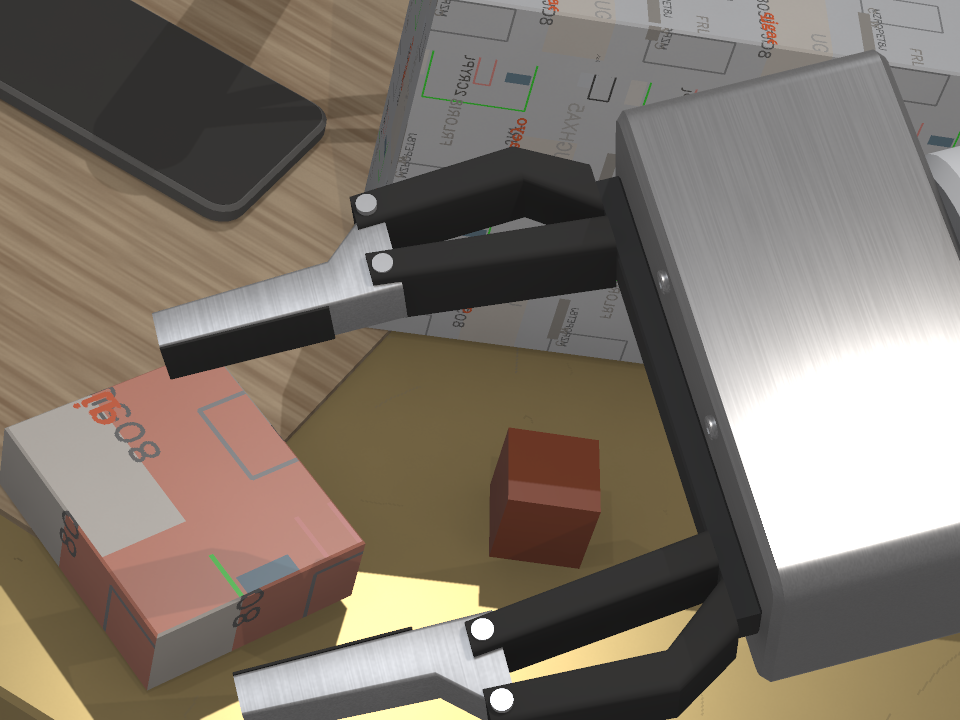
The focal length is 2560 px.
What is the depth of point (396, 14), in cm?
100.9
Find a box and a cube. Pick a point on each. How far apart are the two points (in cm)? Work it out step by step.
Box: pixel (179, 517), depth: about 78.5 cm
Cube: pixel (544, 498), depth: about 82.2 cm
Offset across the image: about 11.3 cm
Depth offset = 82.2 - 78.5 = 3.7 cm
Distance = sqrt(offset across the image^2 + depth offset^2) = sqrt(11.3^2 + 3.7^2) = 11.9 cm
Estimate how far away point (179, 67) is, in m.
0.951
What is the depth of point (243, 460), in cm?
80.5
